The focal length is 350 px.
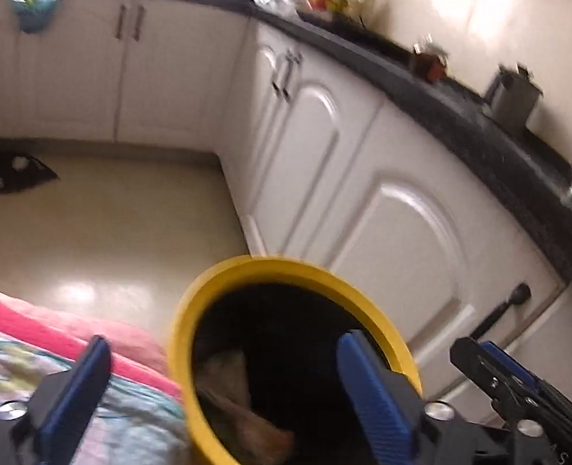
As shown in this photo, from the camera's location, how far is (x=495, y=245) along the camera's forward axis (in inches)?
13.73

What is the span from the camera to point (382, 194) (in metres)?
0.537

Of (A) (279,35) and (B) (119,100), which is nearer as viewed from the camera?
(A) (279,35)

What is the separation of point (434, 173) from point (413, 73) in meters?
0.359

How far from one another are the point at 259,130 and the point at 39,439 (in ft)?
3.373

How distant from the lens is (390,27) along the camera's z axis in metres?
1.273

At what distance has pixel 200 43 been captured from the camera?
1.097m

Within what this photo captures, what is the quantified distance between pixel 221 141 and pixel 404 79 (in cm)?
101.7

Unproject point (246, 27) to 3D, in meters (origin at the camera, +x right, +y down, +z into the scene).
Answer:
(-0.109, -0.737, 1.111)

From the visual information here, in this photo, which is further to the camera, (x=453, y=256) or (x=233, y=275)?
(x=453, y=256)

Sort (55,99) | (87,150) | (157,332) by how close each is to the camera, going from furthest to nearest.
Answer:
(87,150) → (55,99) → (157,332)

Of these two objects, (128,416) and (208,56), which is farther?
(208,56)

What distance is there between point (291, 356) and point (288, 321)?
0.060 m

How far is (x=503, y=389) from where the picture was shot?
0.478ft

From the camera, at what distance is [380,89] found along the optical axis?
537 mm

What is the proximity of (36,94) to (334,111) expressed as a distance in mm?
1074

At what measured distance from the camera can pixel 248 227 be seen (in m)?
1.054

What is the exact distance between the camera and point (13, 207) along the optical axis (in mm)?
923

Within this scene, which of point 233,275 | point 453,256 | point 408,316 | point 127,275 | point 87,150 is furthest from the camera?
point 87,150

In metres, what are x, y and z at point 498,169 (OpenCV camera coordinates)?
(0.227, -0.068, 0.320)

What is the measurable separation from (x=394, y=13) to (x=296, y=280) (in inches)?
54.23

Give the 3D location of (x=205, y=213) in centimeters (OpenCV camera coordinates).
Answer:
(-29.0, -6.9, 125.7)

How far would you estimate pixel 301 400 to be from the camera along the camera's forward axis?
1.476ft
